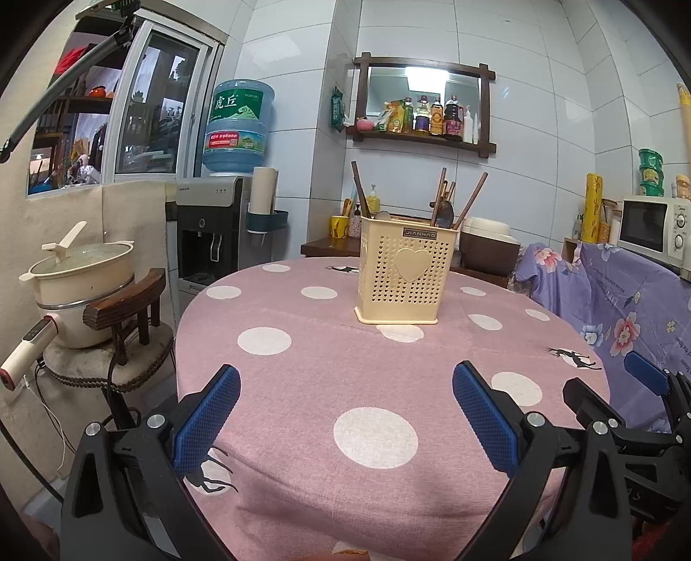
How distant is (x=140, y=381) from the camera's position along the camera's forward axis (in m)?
0.362

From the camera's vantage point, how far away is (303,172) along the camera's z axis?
1008 millimetres

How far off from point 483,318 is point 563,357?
0.180 meters

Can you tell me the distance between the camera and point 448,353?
0.327m

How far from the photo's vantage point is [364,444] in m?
0.180

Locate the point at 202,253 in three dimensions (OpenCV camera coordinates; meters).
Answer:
(-0.569, -0.111, 0.948)

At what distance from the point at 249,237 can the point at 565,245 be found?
156.9cm

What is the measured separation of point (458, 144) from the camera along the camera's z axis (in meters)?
1.078

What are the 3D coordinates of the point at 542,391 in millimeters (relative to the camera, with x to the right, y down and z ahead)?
(243, 134, 237)

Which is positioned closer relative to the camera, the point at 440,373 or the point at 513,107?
the point at 440,373

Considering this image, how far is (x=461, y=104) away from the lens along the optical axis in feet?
3.325

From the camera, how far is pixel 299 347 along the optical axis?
31.6cm

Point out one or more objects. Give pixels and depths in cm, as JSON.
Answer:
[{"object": "metal spoon", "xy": [445, 213], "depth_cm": 39.7}, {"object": "cream perforated utensil holder", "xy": [406, 272], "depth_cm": 37.9}]

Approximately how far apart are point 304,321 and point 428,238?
217 millimetres

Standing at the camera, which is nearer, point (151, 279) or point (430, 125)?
point (151, 279)

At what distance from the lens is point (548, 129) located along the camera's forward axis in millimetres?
955

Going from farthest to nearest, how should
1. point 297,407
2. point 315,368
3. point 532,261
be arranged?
point 532,261
point 315,368
point 297,407

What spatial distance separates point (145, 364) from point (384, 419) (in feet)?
1.514
